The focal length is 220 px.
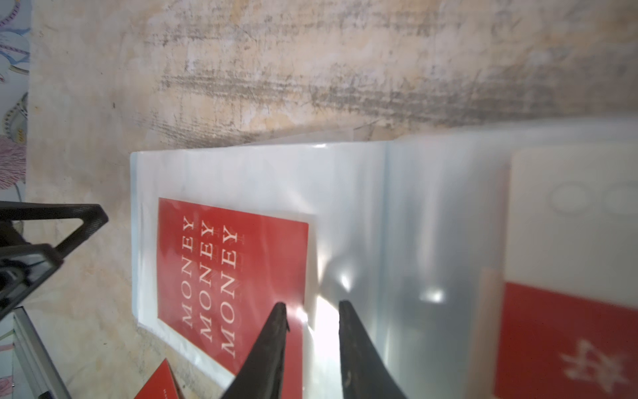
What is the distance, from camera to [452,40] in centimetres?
9.1

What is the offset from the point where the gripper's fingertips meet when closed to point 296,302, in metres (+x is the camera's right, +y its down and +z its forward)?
(-0.009, 0.005, 0.025)

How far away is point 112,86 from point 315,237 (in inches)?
10.50

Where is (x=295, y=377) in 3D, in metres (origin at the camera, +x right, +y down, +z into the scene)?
(-0.009, 0.095, 0.122)

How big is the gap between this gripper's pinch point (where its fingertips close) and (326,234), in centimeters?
3.5

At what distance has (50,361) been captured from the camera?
345 millimetres

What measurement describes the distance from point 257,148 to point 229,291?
0.086m

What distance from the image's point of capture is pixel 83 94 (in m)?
0.264

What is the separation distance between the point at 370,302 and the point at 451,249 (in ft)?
0.135

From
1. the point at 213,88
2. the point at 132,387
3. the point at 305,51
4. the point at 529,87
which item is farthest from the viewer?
the point at 132,387

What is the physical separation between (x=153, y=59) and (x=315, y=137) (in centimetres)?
17.5

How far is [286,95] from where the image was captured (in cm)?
12.9

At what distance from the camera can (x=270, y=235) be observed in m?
0.126

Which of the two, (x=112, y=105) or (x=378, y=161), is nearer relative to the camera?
(x=378, y=161)

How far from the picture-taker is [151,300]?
0.189m

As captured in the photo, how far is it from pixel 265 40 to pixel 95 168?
0.822ft

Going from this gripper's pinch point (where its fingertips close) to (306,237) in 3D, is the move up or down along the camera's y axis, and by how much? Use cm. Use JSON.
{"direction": "up", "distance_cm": 2.8}

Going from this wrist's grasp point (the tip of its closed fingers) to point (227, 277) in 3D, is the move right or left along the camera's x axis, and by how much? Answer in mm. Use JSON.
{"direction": "left", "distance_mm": 54}

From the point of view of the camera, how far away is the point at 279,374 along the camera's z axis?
3.26 inches

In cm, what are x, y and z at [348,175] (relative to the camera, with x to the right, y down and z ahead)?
(1.8, -0.7, 10.7)

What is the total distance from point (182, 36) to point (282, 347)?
0.209m

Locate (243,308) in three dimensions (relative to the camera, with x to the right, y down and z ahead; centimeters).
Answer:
(-4.2, 6.8, 13.8)

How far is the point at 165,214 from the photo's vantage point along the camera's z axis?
175 millimetres

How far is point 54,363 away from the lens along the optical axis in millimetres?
334

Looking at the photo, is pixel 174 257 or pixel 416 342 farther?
pixel 174 257

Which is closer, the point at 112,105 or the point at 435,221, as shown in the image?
the point at 435,221

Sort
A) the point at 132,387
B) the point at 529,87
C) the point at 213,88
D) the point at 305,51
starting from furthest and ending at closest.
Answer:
the point at 132,387 > the point at 213,88 > the point at 305,51 > the point at 529,87
